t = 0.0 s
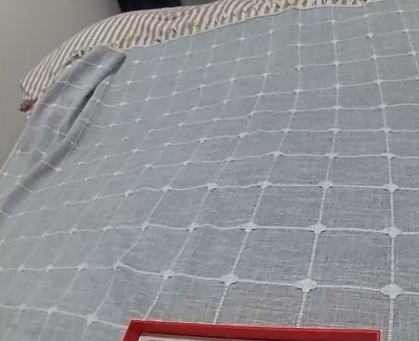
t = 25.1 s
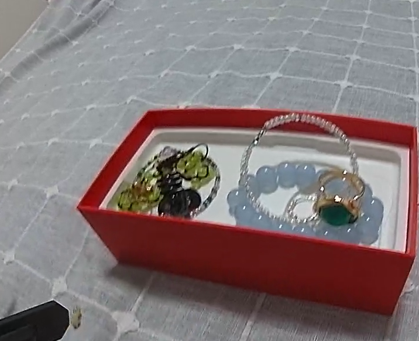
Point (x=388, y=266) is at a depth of 5.7 inches.
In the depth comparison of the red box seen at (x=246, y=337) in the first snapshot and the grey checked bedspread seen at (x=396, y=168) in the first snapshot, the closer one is the red box.
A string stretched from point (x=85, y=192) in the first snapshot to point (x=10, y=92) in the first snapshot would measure 52.9 inches.
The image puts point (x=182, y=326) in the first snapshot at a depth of 10.0 inches.
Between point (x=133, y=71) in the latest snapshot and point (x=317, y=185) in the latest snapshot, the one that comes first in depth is point (x=317, y=185) in the latest snapshot.
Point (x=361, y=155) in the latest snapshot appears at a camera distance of 8.5 inches.
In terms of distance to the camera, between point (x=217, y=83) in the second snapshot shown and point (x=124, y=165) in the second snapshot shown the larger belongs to point (x=217, y=83) in the second snapshot shown.
